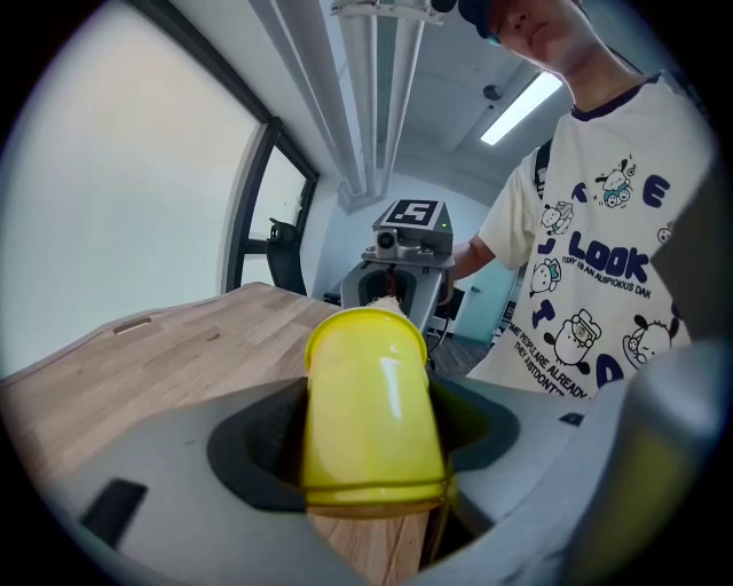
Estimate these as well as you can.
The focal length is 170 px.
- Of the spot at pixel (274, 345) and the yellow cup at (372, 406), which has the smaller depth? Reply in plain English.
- Comparing the spot at pixel (274, 345) with the yellow cup at (372, 406), the nearer to the camera is the yellow cup at (372, 406).
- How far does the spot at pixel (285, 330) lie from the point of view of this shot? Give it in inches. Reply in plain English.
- The spot at pixel (285, 330) has a depth from the camera of 20.2 inches.
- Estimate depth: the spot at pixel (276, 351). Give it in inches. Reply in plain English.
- In camera coordinates, the spot at pixel (276, 351) has a depth of 15.8 inches.
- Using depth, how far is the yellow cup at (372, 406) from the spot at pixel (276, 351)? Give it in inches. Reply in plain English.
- A straight line from the yellow cup at (372, 406) to the spot at pixel (276, 351) would be 16.5 inches long.
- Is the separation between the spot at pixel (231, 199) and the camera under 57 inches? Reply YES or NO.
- YES
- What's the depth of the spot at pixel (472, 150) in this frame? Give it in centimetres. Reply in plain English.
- The camera is separated from the spot at pixel (472, 150) by 218.8 centimetres.
